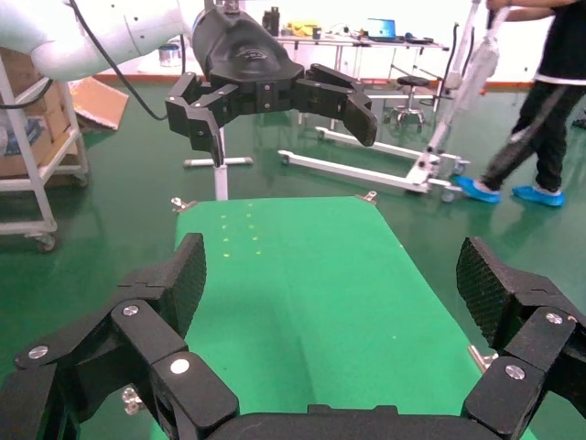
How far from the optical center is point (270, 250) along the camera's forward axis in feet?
3.488

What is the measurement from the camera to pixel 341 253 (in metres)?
1.046

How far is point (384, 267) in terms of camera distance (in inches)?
39.23

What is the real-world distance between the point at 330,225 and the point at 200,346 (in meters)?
0.516

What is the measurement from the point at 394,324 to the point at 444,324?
4.24 inches

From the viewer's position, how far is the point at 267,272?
3.229ft

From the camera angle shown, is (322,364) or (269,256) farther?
(269,256)

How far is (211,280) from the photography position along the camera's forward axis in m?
0.967

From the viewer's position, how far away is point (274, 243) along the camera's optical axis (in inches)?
42.89

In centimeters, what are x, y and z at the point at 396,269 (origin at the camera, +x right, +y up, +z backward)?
(25.8, -12.5, -98.6)

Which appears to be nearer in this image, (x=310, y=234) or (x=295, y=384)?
(x=295, y=384)

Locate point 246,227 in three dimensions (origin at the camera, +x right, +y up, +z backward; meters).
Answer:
(-0.132, -0.023, -1.159)

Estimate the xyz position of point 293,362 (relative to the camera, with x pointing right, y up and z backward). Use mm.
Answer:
(2, -269, -751)

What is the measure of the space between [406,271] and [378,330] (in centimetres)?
21.7

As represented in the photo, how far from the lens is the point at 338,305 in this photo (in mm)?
882

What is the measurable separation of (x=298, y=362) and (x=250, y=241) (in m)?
0.426

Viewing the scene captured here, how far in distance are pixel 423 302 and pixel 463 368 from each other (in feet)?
0.616

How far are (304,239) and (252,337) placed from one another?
1.194 ft

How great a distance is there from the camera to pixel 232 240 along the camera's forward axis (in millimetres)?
1109

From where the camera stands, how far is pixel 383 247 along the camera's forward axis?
42.01 inches

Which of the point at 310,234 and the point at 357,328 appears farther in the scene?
the point at 310,234
